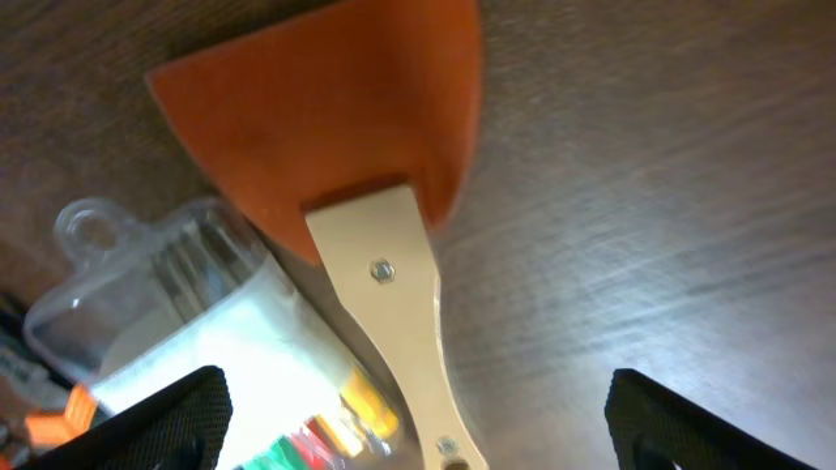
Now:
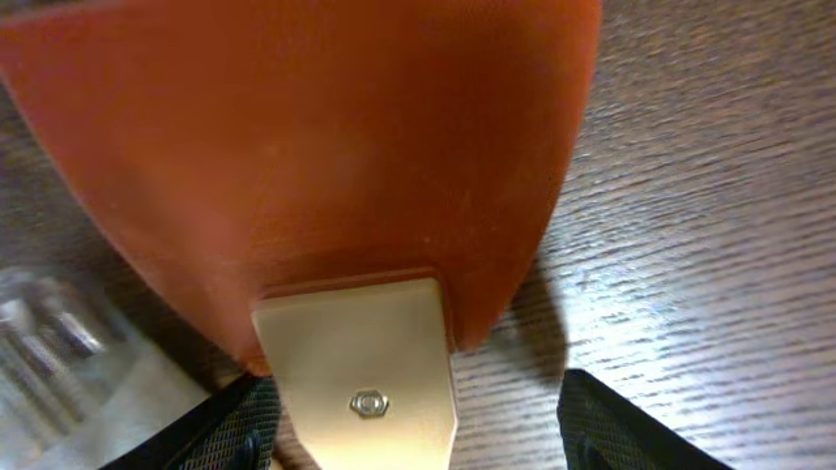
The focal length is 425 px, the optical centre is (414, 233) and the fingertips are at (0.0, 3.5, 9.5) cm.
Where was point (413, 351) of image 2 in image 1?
[403, 232]
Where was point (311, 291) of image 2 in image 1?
[337, 202]
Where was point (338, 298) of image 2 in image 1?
[350, 201]
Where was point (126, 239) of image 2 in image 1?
[225, 180]
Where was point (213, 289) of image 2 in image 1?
[281, 209]
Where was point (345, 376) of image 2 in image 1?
[364, 253]
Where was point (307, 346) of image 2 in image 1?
[336, 234]
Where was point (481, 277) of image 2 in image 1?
[436, 178]
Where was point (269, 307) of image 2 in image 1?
[310, 213]
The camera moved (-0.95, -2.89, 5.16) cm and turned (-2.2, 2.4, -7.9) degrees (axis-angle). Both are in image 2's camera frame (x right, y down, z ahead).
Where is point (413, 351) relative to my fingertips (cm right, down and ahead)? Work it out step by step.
Match in image 1: (403, 232)
Lens distortion: small
With the camera's turn undone = (403, 232) rotated by (2.2, -2.4, 7.9) degrees = (387, 213)
Disparity in y = 213 - 351 = -138 px
Pixels from centre = 213 - 233 = -20 px
Depth = (focal length * move down - pixels from centre * move ahead) / disparity = (425 * (-2.89) - (-20) * 5.16) / (-138) = (-1228.25 - (-103.2)) / (-138) = -1125.05 / (-138) = 8.2 cm
Right of the camera = (x - centre x) * depth / focal length = (413 - 414) * 8.2 / 425 = 0.0 cm
Down from the camera = (y - centre y) * depth / focal length = (351 - 233) * 8.2 / 425 = 2.3 cm
Offset = (right, down, depth) - fingertips = (0.0, 2.3, 8.2) - (0.0, 3.5, 9.5) = (0.0, -1.2, -1.3) cm
Would closing now pinch that exact spot? maybe
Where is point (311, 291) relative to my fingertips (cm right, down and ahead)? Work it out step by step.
Match in image 1: (337, 202)
Lens distortion: small
With the camera's turn undone = (337, 202) rotated by (2.2, -2.4, 7.9) degrees = (324, 174)
Disparity in y = 174 - 291 = -117 px
Pixels from centre = 174 - 233 = -59 px
Depth = (focal length * move down - pixels from centre * move ahead) / disparity = (425 * (-2.89) - (-59) * 5.16) / (-117) = (-1228.25 - (-304.44)) / (-117) = -923.81 / (-117) = 7.9 cm
Right of the camera = (x - centre x) * depth / focal length = (311 - 414) * 7.9 / 425 = -1.9 cm
Down from the camera = (y - centre y) * depth / focal length = (291 - 233) * 7.9 / 425 = 1.1 cm
Offset = (right, down, depth) - fingertips = (-1.9, 1.1, 7.9) - (0.0, 3.5, 9.5) = (-1.9, -2.4, -1.6) cm
Would closing now pinch that exact spot? no
